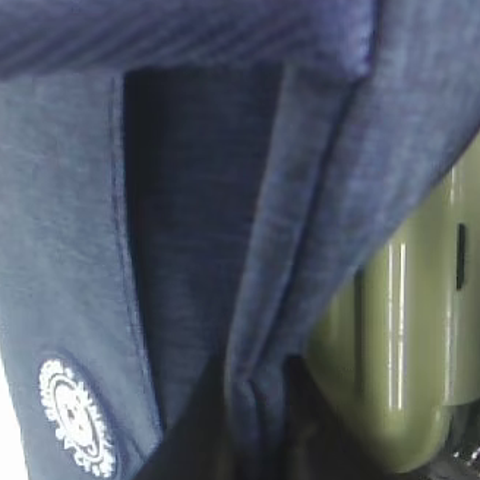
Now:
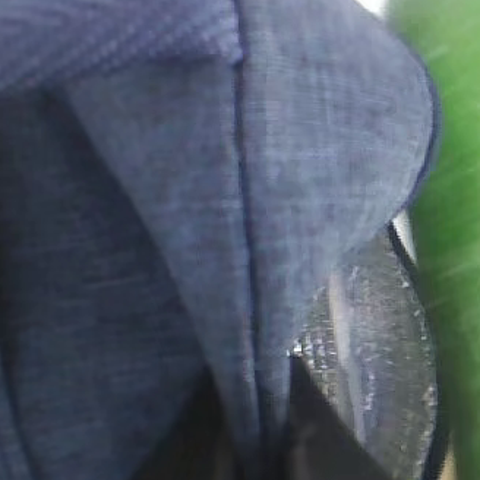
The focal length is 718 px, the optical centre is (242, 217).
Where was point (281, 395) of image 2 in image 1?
on the gripper
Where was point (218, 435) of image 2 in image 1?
on the gripper
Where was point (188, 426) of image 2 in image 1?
on the gripper
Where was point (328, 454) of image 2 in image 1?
on the gripper
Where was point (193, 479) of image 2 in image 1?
on the gripper
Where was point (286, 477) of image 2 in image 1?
on the gripper
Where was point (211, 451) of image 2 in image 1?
on the gripper
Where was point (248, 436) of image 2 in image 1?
on the gripper
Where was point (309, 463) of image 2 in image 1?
on the gripper
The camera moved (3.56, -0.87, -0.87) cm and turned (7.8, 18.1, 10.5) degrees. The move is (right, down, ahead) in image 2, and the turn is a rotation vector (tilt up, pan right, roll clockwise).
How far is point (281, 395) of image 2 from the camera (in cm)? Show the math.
In image 1: it moves with the camera, so can't triangulate
Depth ≈ 9.9 cm
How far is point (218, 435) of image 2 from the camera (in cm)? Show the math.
In image 1: it moves with the camera, so can't triangulate
Depth ≈ 9.0 cm
